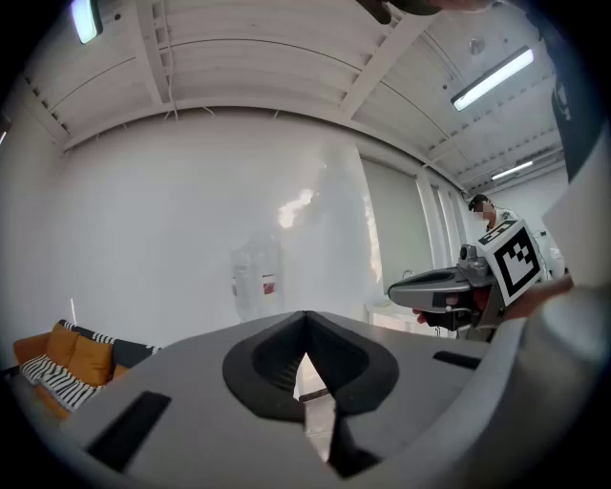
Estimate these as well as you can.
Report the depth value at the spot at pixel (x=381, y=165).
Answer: Roughly 188.1 centimeters.
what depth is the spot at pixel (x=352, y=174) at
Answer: 137.5 centimeters or so.
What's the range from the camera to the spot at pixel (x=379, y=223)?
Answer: Roughly 158.3 centimeters from the viewpoint.
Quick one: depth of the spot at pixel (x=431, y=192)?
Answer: 203.5 centimeters.
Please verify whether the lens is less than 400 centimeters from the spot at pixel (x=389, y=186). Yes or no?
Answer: yes
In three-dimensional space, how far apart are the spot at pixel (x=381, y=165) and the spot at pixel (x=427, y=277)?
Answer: My estimate is 232.2 centimeters.
